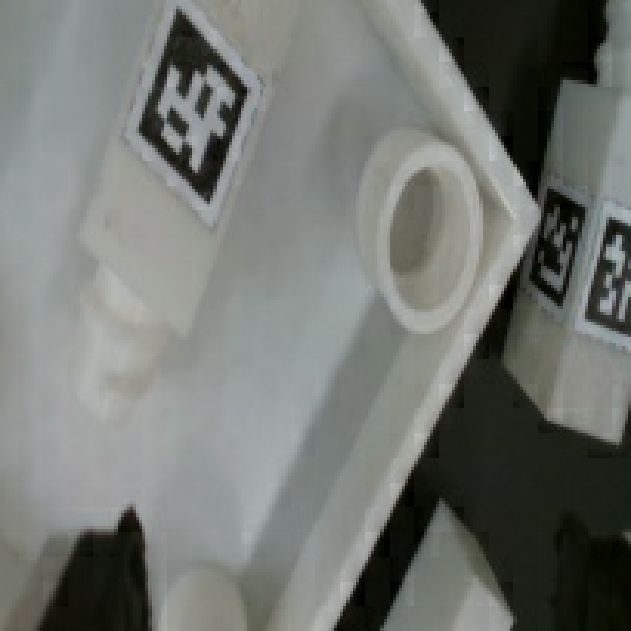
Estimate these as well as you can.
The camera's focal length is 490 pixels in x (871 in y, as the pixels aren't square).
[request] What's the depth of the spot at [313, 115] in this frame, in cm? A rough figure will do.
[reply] 16
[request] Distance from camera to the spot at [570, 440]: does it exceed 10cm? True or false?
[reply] true
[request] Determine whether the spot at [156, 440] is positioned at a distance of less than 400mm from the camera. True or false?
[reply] true
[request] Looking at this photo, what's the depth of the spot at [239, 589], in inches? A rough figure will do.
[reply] 7
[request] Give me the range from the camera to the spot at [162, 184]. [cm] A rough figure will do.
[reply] 12
